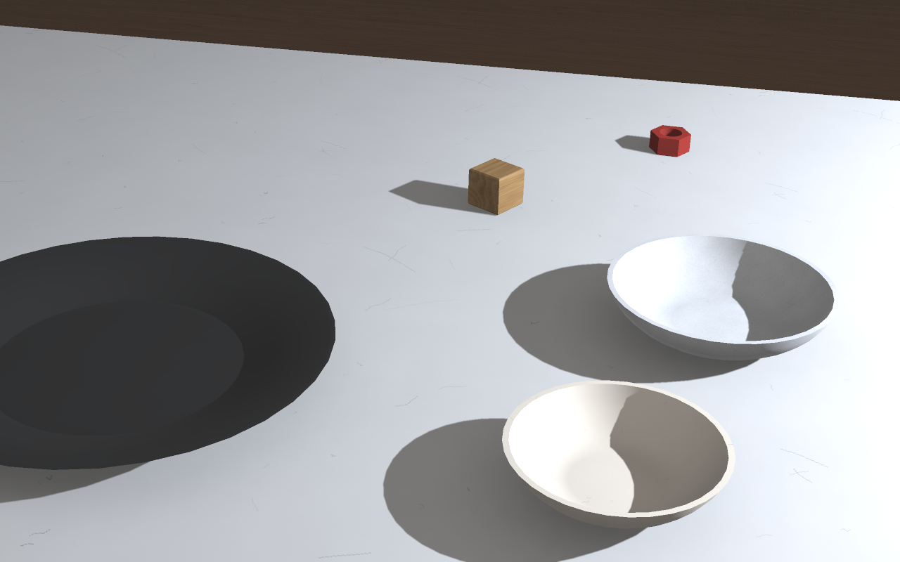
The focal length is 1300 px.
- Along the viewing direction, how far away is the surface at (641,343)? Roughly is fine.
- about 28 in
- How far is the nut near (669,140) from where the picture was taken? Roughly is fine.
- about 37 in
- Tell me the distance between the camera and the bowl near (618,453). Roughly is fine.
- about 24 in
